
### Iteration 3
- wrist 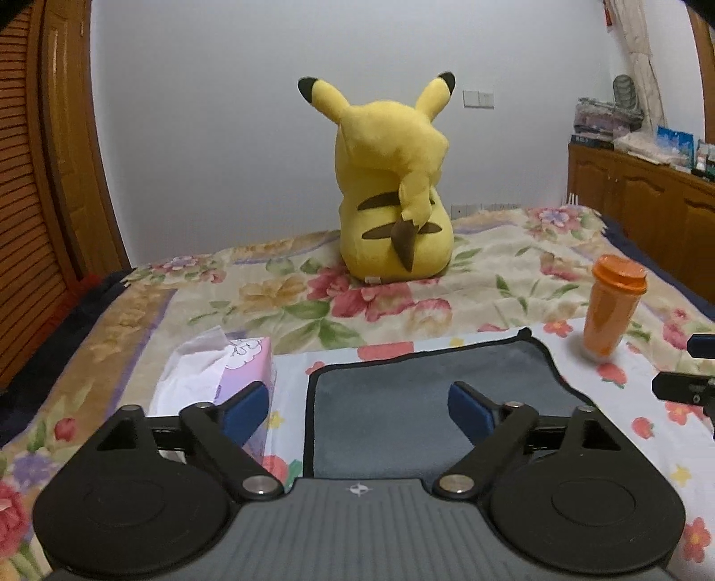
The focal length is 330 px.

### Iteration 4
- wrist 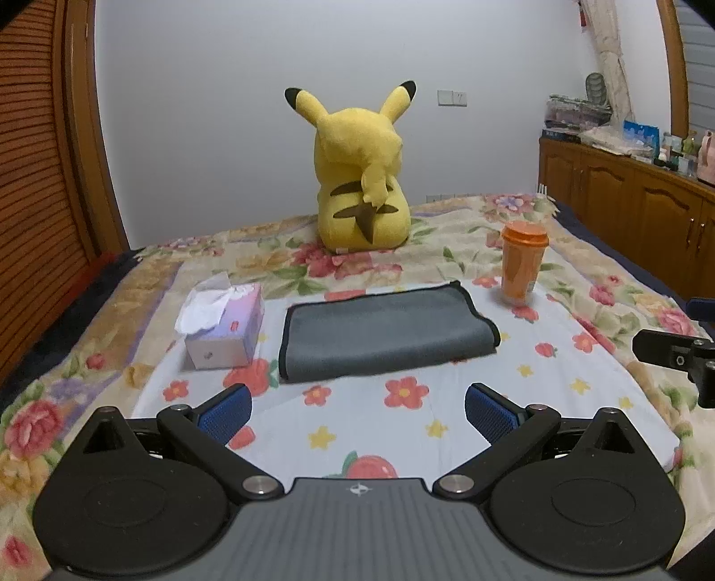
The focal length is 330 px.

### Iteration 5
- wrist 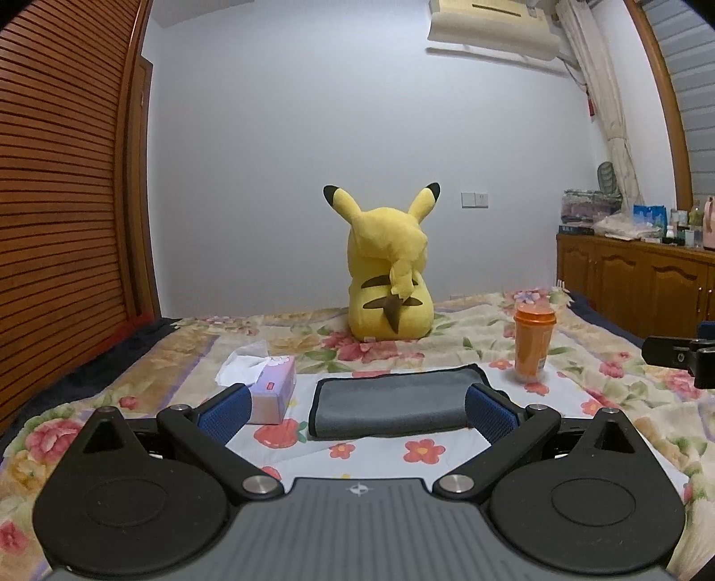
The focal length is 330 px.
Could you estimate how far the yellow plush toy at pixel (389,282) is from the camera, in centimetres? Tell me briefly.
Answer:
It's 86.7 centimeters away.
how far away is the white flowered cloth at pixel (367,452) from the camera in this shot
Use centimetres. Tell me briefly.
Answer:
41.2 centimeters from the camera.
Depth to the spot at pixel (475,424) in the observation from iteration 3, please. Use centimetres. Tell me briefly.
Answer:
12.0 centimeters from the camera.
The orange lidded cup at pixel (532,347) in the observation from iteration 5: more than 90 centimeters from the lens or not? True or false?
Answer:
false
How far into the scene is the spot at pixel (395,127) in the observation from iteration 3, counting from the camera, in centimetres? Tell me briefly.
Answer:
Close to 51.0 centimeters.
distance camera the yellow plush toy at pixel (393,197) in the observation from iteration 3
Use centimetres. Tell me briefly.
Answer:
About 59.2 centimeters from the camera.
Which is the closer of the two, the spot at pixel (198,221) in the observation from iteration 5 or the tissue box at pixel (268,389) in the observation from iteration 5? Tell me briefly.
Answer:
The nearer one is the tissue box at pixel (268,389) in the observation from iteration 5.
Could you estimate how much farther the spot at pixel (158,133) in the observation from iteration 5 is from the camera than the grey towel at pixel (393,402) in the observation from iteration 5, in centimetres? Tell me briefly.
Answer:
The spot at pixel (158,133) in the observation from iteration 5 sits 109.2 centimeters further back.
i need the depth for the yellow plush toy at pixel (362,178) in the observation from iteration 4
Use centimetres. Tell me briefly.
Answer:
Its depth is about 71.2 centimeters.
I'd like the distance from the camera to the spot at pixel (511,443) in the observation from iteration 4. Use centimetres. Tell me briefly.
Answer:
About 7.5 centimeters.
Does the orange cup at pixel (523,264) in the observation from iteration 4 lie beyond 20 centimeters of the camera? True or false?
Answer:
true
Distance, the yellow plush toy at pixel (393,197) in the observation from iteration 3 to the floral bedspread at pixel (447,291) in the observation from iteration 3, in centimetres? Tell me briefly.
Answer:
It comes to 20.2 centimeters.
